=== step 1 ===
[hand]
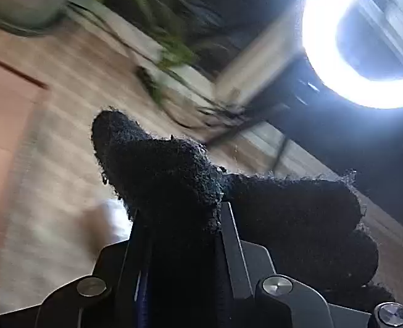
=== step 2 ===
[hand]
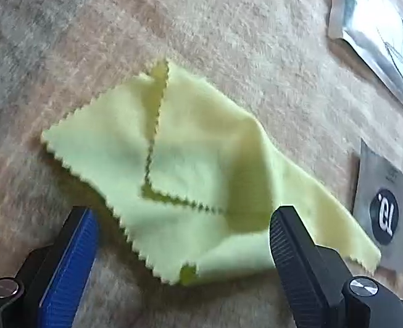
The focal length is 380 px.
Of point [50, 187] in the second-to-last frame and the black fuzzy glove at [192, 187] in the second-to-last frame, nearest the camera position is the black fuzzy glove at [192, 187] in the second-to-last frame.
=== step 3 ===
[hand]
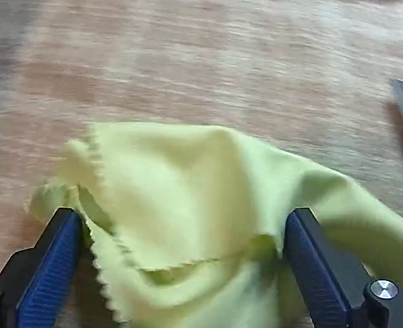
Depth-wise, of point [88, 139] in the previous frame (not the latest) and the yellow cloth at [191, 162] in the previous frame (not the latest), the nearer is point [88, 139] in the previous frame (not the latest).
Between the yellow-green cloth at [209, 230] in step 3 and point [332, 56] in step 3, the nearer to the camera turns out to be the yellow-green cloth at [209, 230] in step 3.
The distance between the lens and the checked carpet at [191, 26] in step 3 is 17cm.
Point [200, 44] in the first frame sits 57cm from the camera.
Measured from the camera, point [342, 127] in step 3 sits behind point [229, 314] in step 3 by 4cm.
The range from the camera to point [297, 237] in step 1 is 13cm.
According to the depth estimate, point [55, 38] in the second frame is 14cm from the camera.
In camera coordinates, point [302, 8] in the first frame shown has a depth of 57cm.
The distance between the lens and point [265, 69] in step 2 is 20cm.
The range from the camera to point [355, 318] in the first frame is 7cm.
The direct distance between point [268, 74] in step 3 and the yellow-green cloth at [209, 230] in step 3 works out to 8cm.
